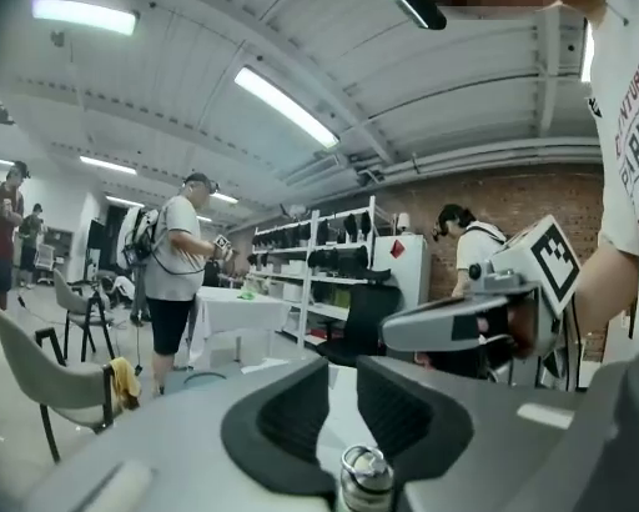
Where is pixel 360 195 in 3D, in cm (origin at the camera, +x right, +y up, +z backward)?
(68.7, 105.9, -313.3)

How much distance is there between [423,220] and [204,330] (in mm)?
2632

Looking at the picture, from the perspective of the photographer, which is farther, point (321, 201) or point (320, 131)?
point (321, 201)

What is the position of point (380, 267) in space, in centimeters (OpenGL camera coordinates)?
(64.9, -12.6, -194.9)

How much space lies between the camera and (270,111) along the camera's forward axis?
2.05 metres

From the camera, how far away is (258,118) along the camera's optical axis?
216.6 cm

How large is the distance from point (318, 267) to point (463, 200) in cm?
221.0

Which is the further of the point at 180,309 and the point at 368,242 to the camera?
the point at 368,242

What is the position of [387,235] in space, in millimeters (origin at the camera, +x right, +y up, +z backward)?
(959, 301, -2547)

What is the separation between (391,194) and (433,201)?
2.253 ft

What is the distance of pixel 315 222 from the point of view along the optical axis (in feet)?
9.27

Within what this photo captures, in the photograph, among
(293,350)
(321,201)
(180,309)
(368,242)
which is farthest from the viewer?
(321,201)

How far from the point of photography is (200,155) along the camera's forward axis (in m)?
3.01

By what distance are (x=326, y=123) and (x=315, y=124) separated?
539 mm

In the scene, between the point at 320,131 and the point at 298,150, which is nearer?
the point at 320,131

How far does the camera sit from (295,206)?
3.32 m

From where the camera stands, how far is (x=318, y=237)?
9.003 ft

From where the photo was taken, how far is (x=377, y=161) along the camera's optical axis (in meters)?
2.48

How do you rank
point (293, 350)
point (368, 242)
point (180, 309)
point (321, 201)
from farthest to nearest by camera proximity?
point (321, 201) > point (293, 350) > point (368, 242) > point (180, 309)

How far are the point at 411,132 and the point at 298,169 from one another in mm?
1981

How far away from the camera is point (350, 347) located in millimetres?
1473

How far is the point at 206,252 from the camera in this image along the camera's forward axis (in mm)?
1126

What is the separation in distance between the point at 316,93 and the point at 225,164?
7.811 ft
